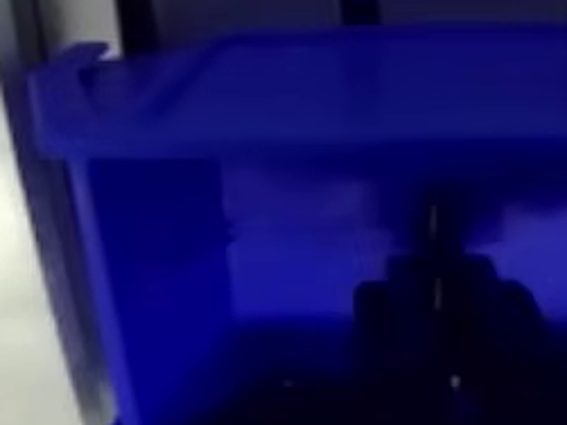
**Question:** Checking: how far is the blue bin @ (507,93) from my camera right now? No need to be exact.
**Answer:** 5 inches

**Question:** Checking: how far is point (351,215) from my camera right now? No need to be exact.
**Answer:** 8 inches

**Question:** Checking: how far is point (394,200) from my camera right now? No need to be exact.
**Answer:** 8 inches

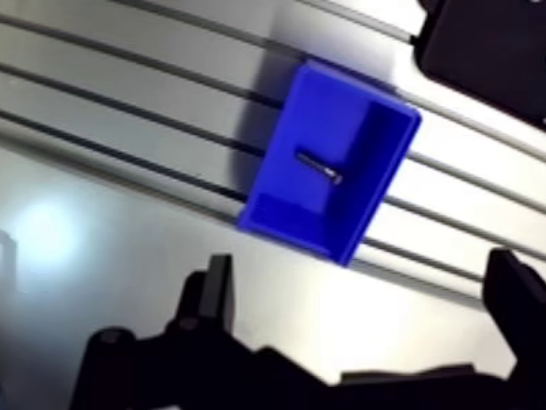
**Question:** Checking: how far is point (489,30) from my camera right now? No need to be exact.
**Answer:** 16 inches

**Question:** Checking: how far is the blue bin @ (301,225) from my camera right now? No need to be exact.
**Answer:** 19 inches

**Question:** Checking: how far is the table @ (76,106) from my camera right now? No need to be exact.
**Answer:** 19 inches

